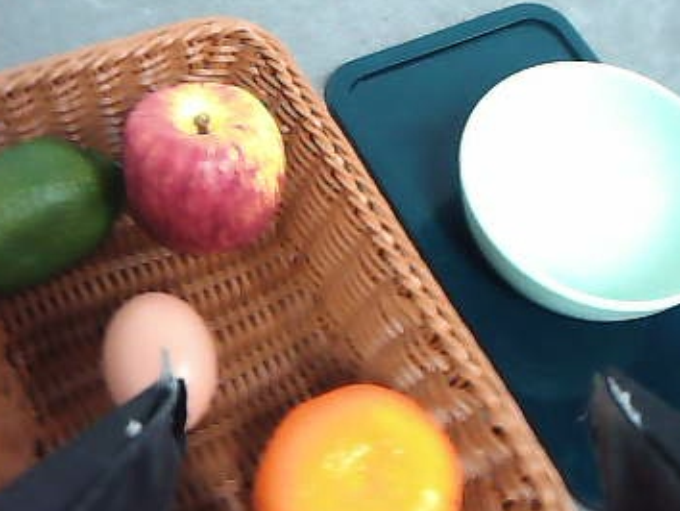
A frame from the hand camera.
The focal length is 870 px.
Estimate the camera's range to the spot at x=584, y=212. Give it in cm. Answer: Approx. 46.2cm
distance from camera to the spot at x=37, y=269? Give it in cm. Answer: Approx. 37.5cm
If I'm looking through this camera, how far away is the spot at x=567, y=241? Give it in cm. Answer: Approx. 45.5cm
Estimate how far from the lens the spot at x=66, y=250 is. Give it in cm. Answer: Approx. 37.9cm
